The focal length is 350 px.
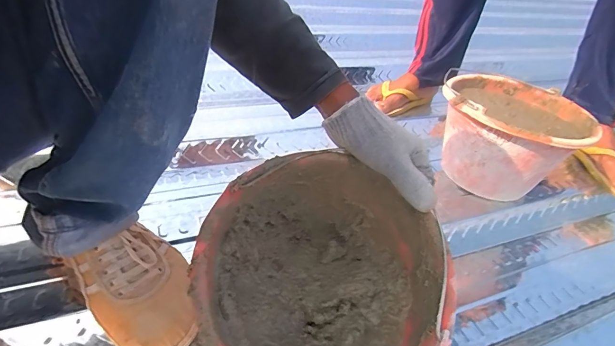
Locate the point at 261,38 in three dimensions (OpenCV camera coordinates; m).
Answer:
(-0.049, -0.146, 0.385)

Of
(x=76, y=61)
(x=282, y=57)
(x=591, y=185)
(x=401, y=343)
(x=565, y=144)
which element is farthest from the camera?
(x=591, y=185)

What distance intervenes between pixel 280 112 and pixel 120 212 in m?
0.535

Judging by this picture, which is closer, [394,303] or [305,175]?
[394,303]

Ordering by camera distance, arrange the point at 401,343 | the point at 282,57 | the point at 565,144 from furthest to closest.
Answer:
1. the point at 565,144
2. the point at 282,57
3. the point at 401,343

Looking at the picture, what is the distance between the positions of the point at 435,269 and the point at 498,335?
0.217 m

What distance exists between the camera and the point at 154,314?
36.0cm

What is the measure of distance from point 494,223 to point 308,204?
385 mm

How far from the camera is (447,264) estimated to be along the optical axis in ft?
1.108

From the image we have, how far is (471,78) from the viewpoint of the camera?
2.286ft

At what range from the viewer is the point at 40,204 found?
0.354m

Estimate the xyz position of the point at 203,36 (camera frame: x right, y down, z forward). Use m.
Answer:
(-0.074, -0.097, 0.253)

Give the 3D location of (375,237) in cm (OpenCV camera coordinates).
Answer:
(8.3, 7.8, 42.9)

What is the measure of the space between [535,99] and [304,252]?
559mm

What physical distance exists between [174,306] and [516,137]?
515 mm

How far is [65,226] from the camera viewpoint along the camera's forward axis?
35.4cm

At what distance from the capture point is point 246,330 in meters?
0.311

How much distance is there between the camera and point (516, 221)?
633mm

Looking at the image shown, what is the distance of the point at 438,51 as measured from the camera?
0.870 meters

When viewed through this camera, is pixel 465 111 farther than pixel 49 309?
Yes

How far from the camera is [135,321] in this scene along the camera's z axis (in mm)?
353

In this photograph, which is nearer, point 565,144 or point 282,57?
point 282,57

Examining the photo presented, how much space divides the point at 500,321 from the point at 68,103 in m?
0.567
